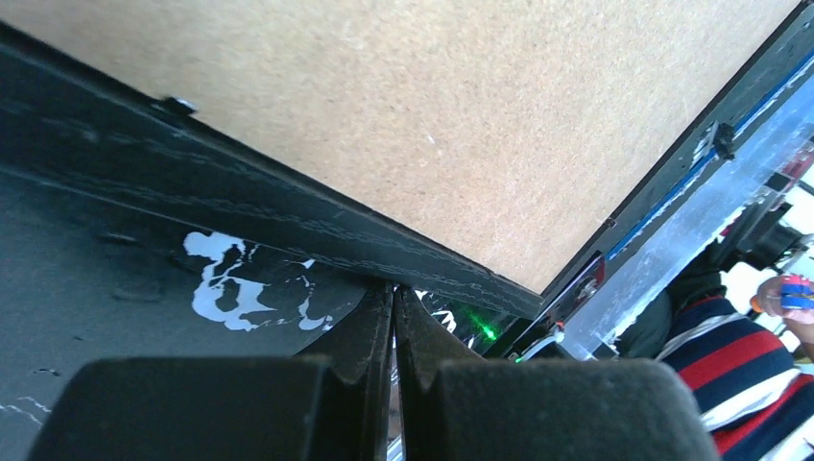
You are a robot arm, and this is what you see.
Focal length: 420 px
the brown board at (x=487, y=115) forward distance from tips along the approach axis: 1.8 cm
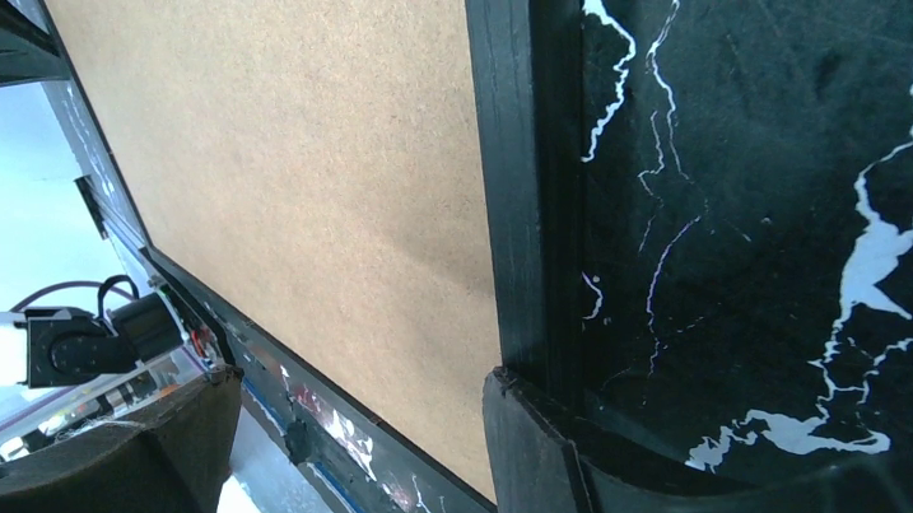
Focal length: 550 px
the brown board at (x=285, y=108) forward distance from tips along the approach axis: 9.2 cm
